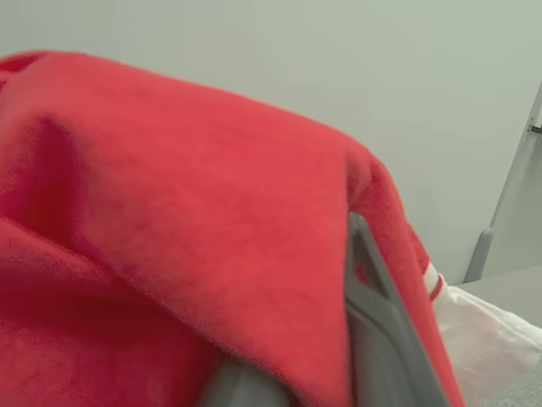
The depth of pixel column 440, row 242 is 91.5 centimeters.
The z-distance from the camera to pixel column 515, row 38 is 77.1 centimeters.
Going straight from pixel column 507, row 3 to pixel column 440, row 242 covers 44.0 centimeters.
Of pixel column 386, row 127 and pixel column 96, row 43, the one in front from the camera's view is pixel column 96, row 43.
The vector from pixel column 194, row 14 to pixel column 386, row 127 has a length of 33.8 centimeters.
